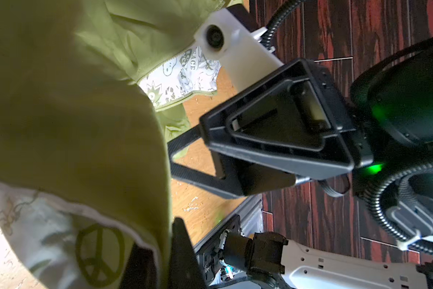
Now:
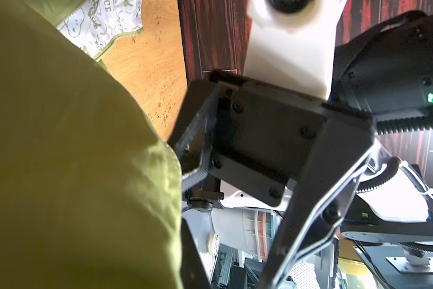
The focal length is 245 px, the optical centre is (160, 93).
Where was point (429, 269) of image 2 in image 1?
out of view
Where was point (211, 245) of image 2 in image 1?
out of view
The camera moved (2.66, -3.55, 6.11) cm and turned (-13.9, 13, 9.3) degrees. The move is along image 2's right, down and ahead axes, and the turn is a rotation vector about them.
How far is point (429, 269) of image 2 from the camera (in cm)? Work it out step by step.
Same point in image 1: out of view, so can't triangulate
Depth ≈ 61.4 cm
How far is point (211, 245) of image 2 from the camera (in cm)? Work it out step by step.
Same point in image 1: out of view, so can't triangulate
Depth ≈ 93.8 cm
